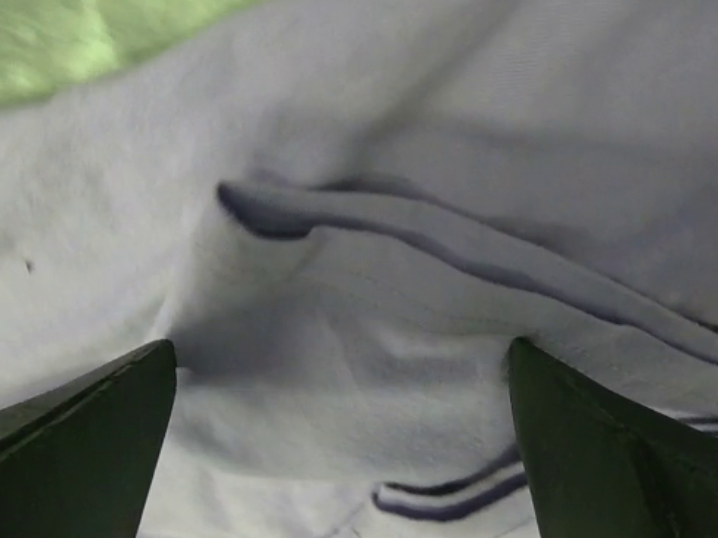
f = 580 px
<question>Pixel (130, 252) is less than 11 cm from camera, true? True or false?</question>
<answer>false</answer>
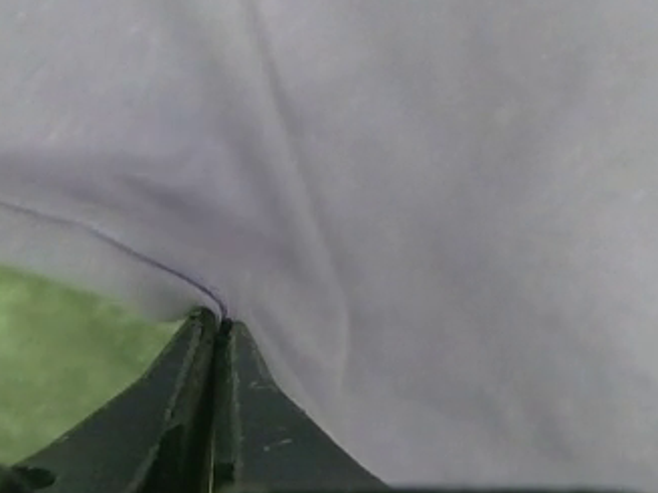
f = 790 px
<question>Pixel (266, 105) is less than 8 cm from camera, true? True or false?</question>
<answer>false</answer>
